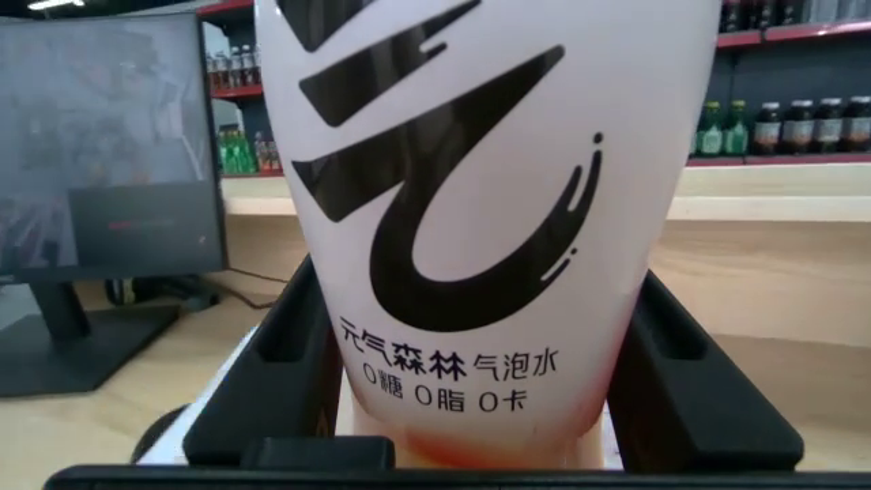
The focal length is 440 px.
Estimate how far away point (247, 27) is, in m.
2.076
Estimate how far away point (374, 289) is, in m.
0.069
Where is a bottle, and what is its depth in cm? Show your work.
Position in the image: (766, 129)
Edges: (763, 154), (771, 103)
Span in pixels = √((771 - 763)² + (154 - 103)²) = 52 px
Physical span ≈ 18.5 cm
Distance = focal length · physical span / span in pixels = 440 · 18.5 / 52 = 156.5 cm
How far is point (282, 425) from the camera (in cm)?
6.8
